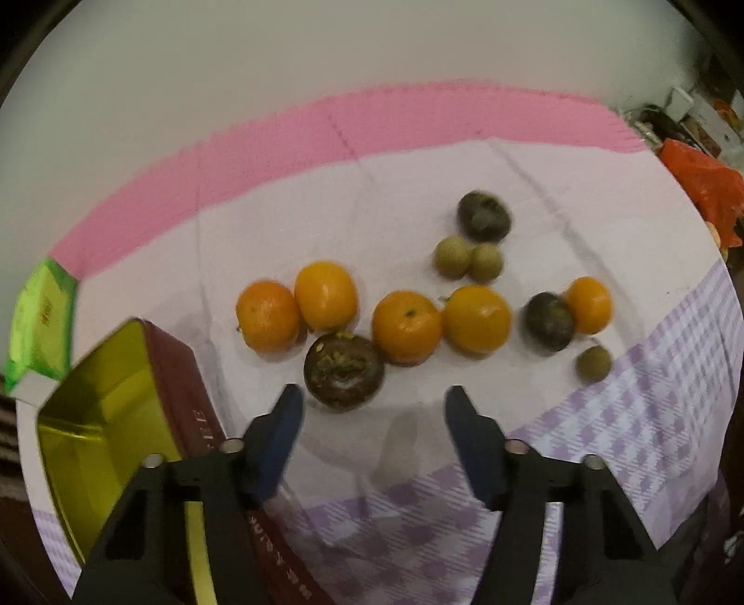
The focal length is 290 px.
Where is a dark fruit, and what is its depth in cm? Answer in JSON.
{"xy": [344, 370], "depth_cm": 13.9}
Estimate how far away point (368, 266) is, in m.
0.188
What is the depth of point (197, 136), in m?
0.255
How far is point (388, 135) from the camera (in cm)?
25.0
